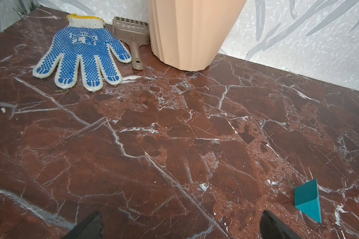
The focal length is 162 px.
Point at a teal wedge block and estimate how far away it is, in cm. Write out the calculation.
Pixel: (308, 200)
Edge pixels: (294, 203), (319, 200)
Size in pixels = √((319 − 294)² + (203 − 200)²) = 25 px
Physical size ≈ 3.2 cm
Depth = focal length × physical size / size in pixels = 162 × 3.2 / 25 = 20.7 cm
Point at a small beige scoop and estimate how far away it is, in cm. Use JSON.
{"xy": [133, 34], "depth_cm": 36.3}
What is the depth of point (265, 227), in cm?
8.9
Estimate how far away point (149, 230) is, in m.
0.175
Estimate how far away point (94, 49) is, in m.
0.322
